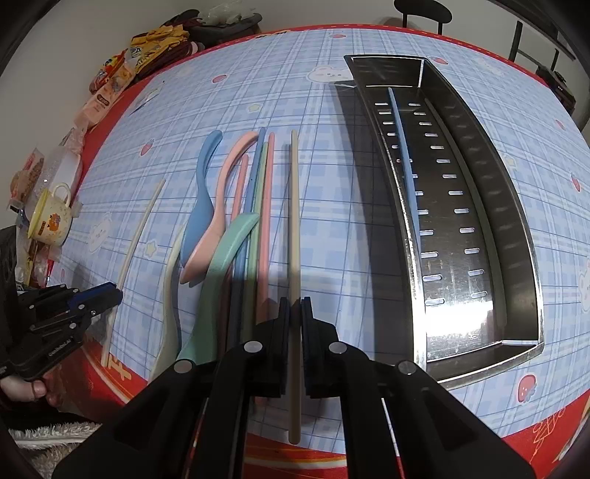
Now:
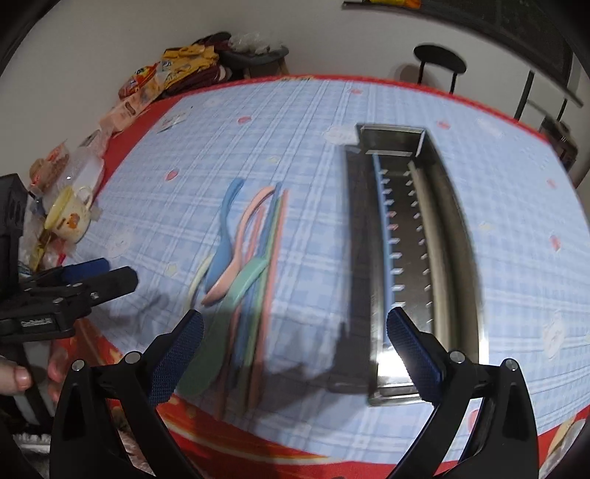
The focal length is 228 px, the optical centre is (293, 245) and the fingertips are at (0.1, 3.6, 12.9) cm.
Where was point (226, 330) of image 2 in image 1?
[214, 308]
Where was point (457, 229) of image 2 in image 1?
[485, 159]
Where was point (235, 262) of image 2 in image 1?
[216, 223]
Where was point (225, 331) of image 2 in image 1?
[214, 310]
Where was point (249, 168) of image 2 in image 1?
[227, 121]
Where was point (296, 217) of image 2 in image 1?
[287, 161]
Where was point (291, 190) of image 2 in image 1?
[278, 133]
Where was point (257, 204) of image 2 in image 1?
[238, 154]
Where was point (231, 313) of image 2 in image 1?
[219, 287]
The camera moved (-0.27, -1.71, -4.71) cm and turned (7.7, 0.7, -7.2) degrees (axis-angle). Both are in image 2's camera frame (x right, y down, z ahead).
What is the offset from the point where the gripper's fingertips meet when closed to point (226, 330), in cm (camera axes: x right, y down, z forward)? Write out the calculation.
Same point in image 1: (214, 308)
Lens distortion: small
Corrected for the turn = (214, 308) rotated by (-7.7, -0.7, 7.2) degrees = (198, 331)
Shift in x = 198 − 226 = -28 px
Pixels from centre = 198 − 293 = -95 px
Depth = (focal length × move right − pixels from centre × move ahead) / shift = (228 × (-0.27) − (-95) × (-4.71)) / (-28) = (-61.56 − 447.45) / (-28) = -509.01 / (-28) = 18.2 cm
Right of the camera ≈ -5.9 cm
Down from the camera ≈ 7.4 cm
From the fingertips = (right, down, depth) − fingertips = (-5.9, 7.4, 18.2) − (0.1, 3.6, 12.9) = (-6.0, 3.8, 5.3) cm
Between the fingers? no
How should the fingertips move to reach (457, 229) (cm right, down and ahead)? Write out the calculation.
Same point in image 1: (485, 159)
Lens distortion: too large to triangulate
Depth ≈ 17.1 cm
Right of the camera ≈ 15.2 cm
Down from the camera ≈ -1.5 cm
From the fingertips = (right, down, depth) − fingertips = (15.2, -1.5, 17.1) − (0.1, 3.6, 12.9) = (15.1, -5.1, 4.2) cm
Between the fingers? no
